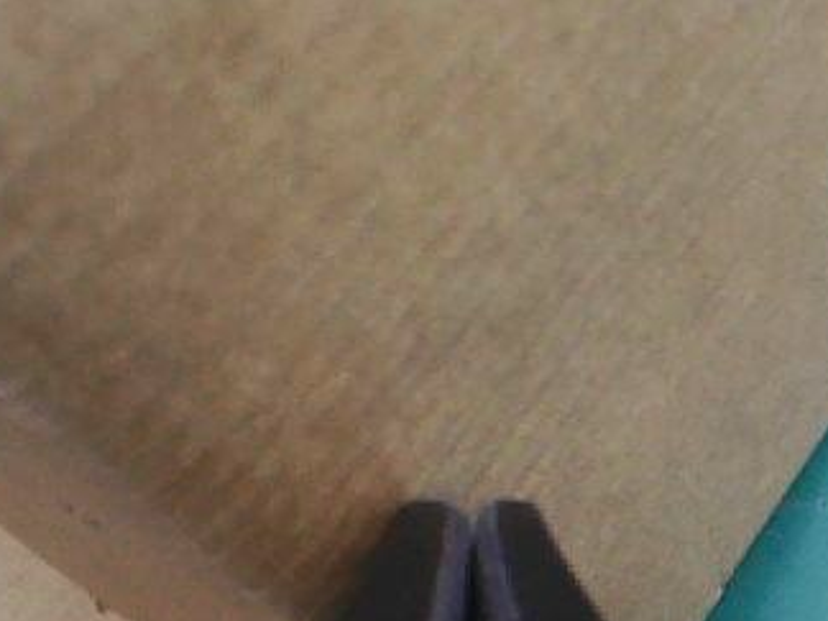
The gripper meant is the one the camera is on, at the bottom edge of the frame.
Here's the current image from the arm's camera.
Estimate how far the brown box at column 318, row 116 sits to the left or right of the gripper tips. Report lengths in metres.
left: 0.011 metres
